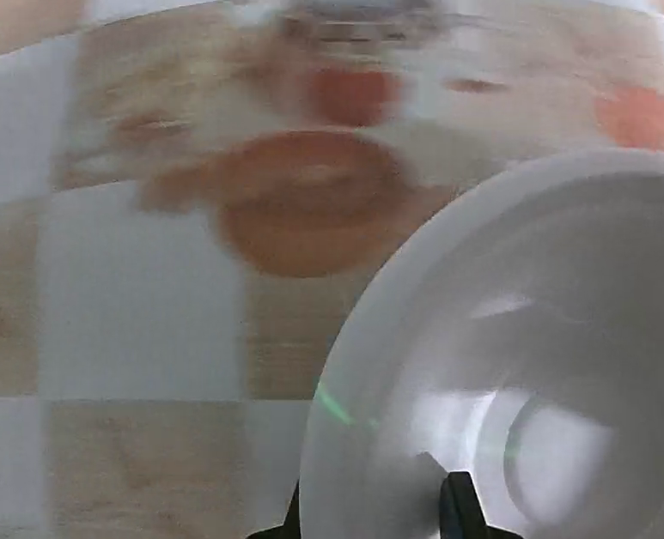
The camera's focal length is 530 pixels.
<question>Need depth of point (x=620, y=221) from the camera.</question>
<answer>9 centimetres</answer>
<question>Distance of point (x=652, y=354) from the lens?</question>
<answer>11 centimetres</answer>
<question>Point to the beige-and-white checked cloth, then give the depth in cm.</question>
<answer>(x=119, y=304), 14 centimetres</answer>
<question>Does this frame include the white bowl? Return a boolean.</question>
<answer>true</answer>
